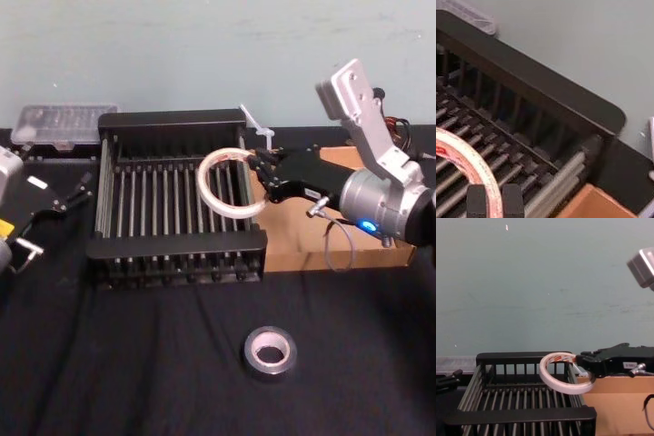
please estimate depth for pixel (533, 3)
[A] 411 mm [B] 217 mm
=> A
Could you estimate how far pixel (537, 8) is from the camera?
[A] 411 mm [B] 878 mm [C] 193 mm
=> A
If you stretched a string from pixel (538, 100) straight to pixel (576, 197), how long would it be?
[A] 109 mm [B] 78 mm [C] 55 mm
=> B
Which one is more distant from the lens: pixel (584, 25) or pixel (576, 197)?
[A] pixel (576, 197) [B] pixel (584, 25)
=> B
